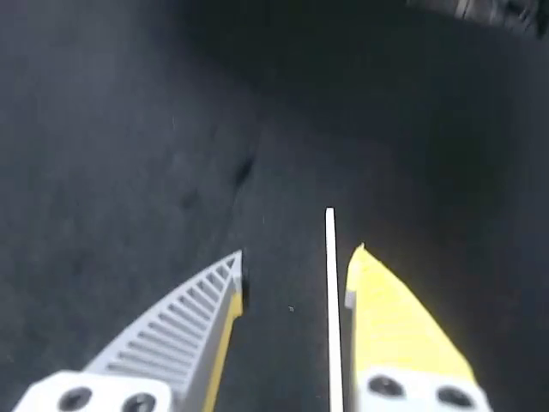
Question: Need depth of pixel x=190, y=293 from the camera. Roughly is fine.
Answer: 11cm.

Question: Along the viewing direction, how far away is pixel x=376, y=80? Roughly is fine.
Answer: 26cm.

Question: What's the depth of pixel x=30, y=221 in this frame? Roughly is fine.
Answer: 23cm.

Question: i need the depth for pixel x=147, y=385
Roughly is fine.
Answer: 7cm.

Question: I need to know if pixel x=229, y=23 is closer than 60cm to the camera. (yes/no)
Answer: Yes.

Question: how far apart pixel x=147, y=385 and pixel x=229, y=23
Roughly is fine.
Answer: 24cm.

